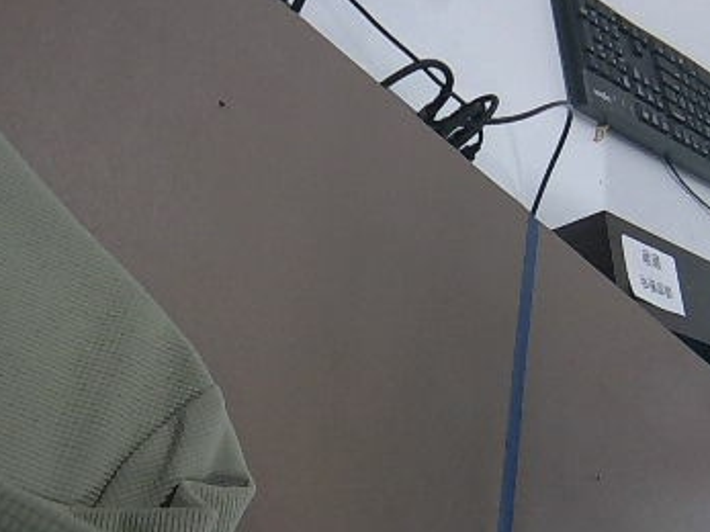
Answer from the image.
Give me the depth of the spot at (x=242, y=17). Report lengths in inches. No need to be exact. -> 17 in.
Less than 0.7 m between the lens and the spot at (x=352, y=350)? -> Yes.
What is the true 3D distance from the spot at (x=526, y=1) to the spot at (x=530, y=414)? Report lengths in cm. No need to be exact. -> 49 cm.
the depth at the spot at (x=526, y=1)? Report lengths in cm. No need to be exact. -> 87 cm.
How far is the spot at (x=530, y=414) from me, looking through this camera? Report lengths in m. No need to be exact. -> 0.51 m.
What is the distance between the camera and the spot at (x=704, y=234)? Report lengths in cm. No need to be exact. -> 99 cm.
